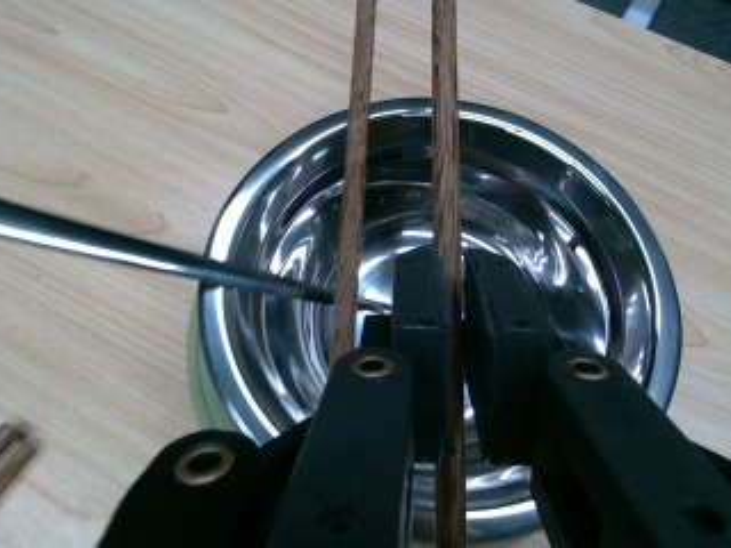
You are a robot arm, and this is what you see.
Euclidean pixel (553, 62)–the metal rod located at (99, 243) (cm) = 24
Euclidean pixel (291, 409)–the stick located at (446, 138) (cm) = 8
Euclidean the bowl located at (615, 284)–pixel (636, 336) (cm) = 2
